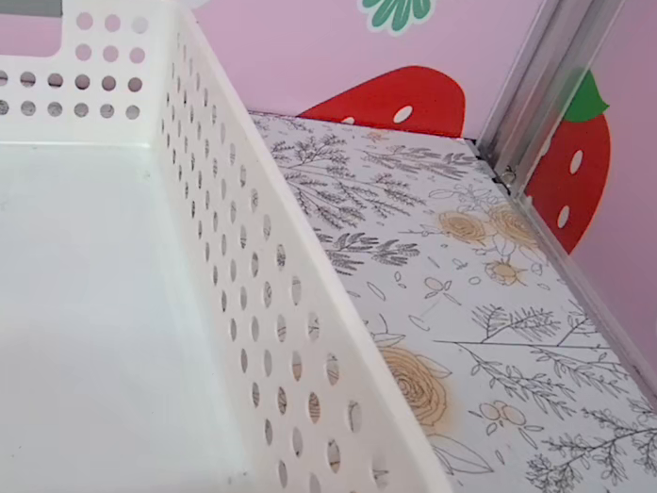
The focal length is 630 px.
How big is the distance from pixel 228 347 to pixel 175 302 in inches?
1.53

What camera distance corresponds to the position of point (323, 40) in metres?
0.472

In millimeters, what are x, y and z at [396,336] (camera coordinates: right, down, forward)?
(27, 39, 309)

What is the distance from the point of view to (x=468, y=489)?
0.841 ft

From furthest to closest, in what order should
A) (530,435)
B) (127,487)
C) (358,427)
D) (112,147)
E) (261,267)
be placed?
(112,147) → (530,435) → (261,267) → (127,487) → (358,427)

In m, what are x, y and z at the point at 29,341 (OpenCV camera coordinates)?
(-0.120, 0.036, 0.234)

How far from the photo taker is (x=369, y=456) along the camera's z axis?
0.544 feet

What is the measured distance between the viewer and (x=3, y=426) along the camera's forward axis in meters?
0.203

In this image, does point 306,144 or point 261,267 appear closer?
point 261,267

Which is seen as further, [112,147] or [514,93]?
[514,93]

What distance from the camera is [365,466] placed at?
16.8cm

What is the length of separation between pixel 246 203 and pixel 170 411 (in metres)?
0.079

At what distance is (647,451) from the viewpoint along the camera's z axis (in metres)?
0.304

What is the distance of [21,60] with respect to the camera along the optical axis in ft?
1.015

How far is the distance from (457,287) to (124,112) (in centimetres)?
20.1

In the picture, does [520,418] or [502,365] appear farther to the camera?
[502,365]

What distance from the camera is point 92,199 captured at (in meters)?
0.314

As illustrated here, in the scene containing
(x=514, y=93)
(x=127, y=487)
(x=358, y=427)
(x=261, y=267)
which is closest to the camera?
(x=358, y=427)

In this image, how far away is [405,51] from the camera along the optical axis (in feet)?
1.617

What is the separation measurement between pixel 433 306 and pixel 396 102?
0.727 feet

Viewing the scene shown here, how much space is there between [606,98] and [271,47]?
22.2 cm

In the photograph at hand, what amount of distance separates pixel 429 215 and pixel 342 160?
6.5 cm

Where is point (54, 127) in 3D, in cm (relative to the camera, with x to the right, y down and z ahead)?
(-15.5, -6.4, 33.4)
